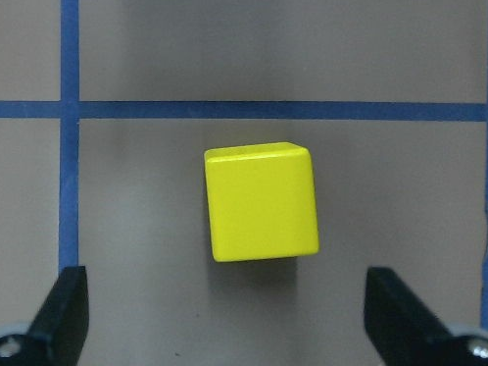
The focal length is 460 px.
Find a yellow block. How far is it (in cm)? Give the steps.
Position in the image: (260, 184)
Endpoints: (209, 206), (313, 197)
Size in the image = √((313 - 209)² + (206 - 197)²) = 104 px
Physical size ≈ 4.9 cm
Distance = focal length × physical size / size in the image = 460 × 4.9 / 104 = 21.7 cm
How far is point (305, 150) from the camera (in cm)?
21.4
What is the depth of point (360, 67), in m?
0.258
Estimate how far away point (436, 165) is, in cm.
26.0
